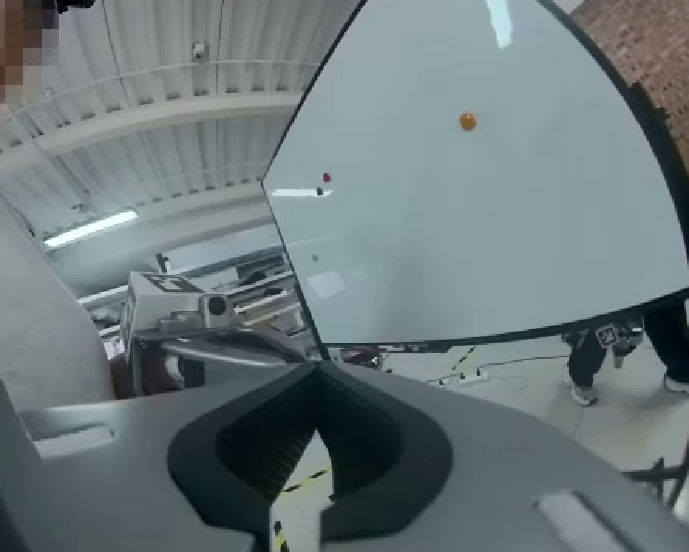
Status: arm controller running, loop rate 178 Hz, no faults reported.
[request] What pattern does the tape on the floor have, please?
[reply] Yellow and black stripes
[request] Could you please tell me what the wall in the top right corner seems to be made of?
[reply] It seems to be made of bricks.
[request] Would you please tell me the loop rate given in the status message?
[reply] The loop rate is 178 Hz.
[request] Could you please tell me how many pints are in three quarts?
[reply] Six pints
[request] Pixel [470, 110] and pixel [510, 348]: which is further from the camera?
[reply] pixel [510, 348]
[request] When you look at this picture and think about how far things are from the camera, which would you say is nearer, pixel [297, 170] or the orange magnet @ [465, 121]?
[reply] orange magnet @ [465, 121]
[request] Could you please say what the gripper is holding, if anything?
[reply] Nothing, it appears empty
